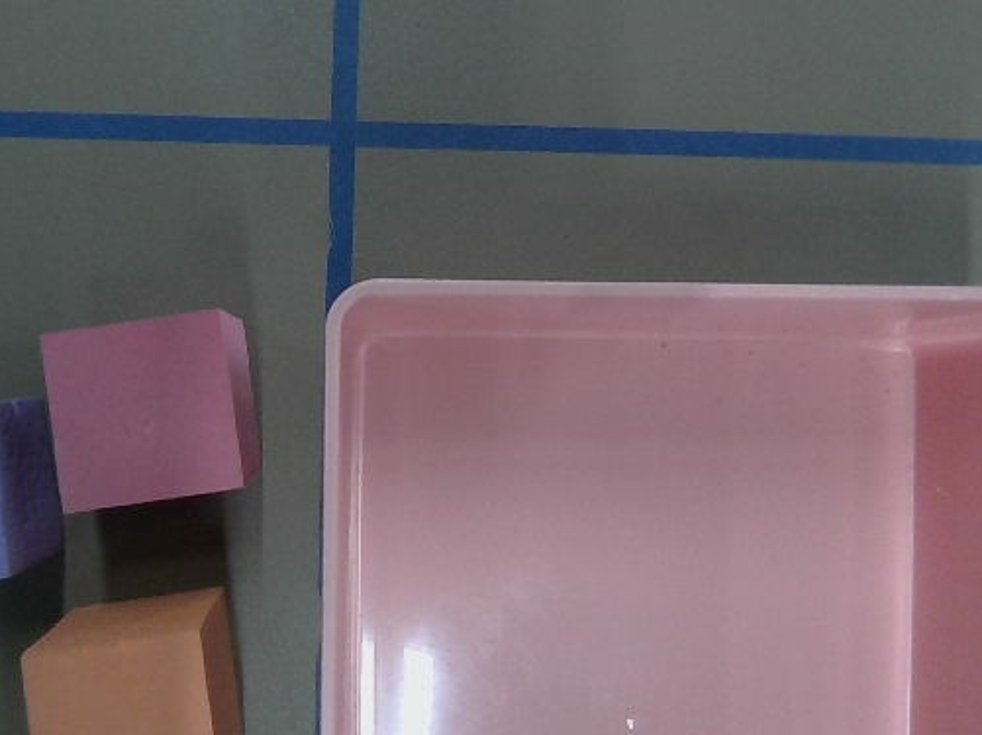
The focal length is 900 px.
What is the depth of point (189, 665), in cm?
29.8
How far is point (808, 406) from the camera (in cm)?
36.6
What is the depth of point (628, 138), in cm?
36.5
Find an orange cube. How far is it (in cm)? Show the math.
Pixel: (130, 681)
Opposite edges: (30, 728), (238, 698)
Size in the image = sqrt((238 - 30)^2 + (728 - 698)^2) = 210 px
Physical size: about 7.4 cm
Distance from the camera = focal length * physical size / size in the image = 900 * 7.4 / 210 = 31.7 cm
